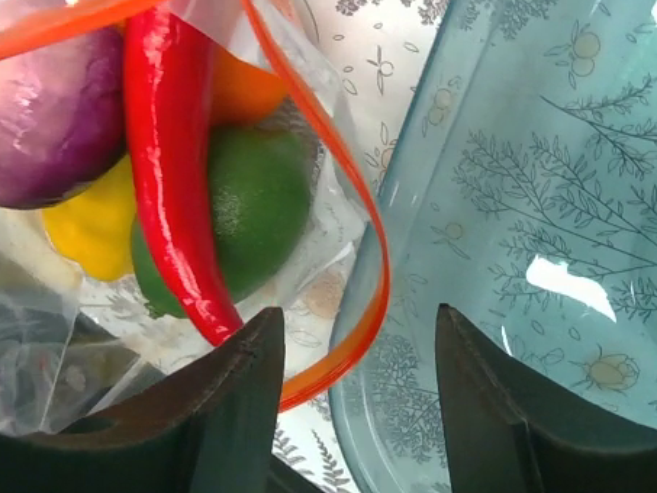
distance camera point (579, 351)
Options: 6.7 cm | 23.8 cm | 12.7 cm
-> 23.8 cm
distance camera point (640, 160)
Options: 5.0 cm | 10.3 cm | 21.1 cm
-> 21.1 cm
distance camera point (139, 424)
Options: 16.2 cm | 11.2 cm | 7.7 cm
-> 7.7 cm
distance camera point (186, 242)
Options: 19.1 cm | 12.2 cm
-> 19.1 cm
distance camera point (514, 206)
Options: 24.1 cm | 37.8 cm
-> 24.1 cm
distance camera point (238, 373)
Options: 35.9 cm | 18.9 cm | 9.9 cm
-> 9.9 cm
